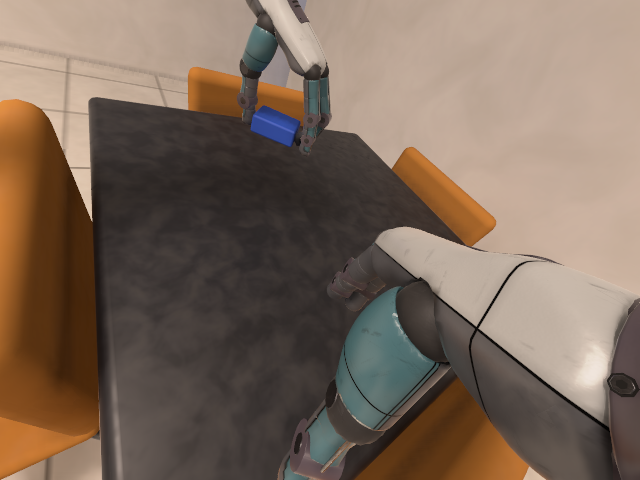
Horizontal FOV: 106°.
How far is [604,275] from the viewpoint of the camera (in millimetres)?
956

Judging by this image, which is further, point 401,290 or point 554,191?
point 554,191

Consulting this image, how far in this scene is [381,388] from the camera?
0.09m

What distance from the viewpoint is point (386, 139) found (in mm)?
1681

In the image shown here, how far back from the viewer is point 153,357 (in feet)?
0.96

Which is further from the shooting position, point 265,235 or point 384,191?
point 384,191

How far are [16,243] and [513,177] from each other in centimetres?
155.1

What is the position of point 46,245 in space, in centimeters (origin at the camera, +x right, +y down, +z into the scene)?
(-33.2, 0.7, 29.2)

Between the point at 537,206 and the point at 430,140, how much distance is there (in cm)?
64.8

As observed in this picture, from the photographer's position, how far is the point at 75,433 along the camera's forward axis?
1.231 feet

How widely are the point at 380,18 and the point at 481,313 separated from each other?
2140 millimetres

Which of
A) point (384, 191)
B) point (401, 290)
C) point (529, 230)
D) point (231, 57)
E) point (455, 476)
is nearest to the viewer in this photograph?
point (401, 290)

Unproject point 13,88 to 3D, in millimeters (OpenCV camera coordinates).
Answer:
(-1967, -972, 1544)

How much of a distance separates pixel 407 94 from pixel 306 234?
1.45 m

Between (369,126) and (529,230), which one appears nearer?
(529,230)

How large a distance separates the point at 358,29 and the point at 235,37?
1393mm

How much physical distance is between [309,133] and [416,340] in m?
0.35

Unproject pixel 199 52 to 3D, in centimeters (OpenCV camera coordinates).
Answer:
(-117.8, -183.3, 235.2)

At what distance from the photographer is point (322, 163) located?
2.536 feet

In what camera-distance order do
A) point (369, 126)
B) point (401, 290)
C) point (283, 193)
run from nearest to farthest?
point (401, 290), point (283, 193), point (369, 126)

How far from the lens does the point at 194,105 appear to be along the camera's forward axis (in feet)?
2.41

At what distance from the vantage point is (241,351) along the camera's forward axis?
332 millimetres

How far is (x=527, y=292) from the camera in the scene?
2.48 inches
